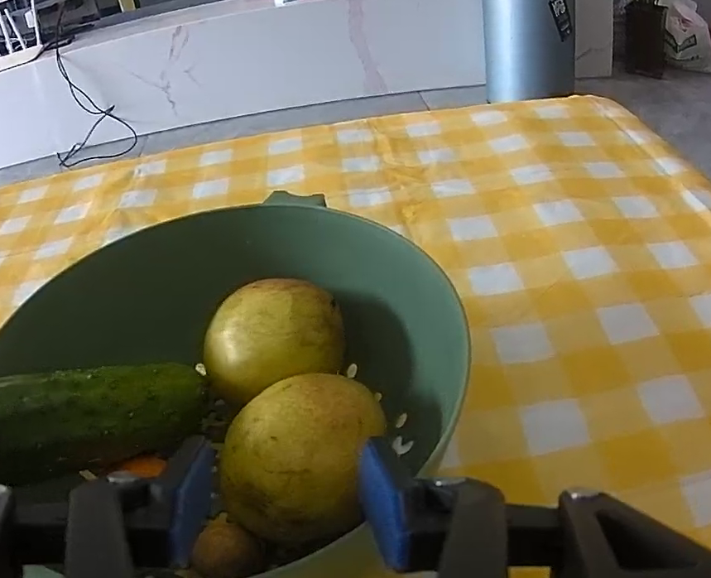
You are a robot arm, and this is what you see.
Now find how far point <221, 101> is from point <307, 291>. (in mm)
1577 mm

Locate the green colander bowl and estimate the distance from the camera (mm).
<99, 310>, 280 mm

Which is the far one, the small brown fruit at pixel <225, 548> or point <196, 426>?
point <196, 426>

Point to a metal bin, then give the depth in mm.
<530, 25>, 1410 mm

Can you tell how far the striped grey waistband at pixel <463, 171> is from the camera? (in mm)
This photo doesn't show any striped grey waistband.

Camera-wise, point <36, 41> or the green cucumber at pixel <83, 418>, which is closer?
the green cucumber at pixel <83, 418>

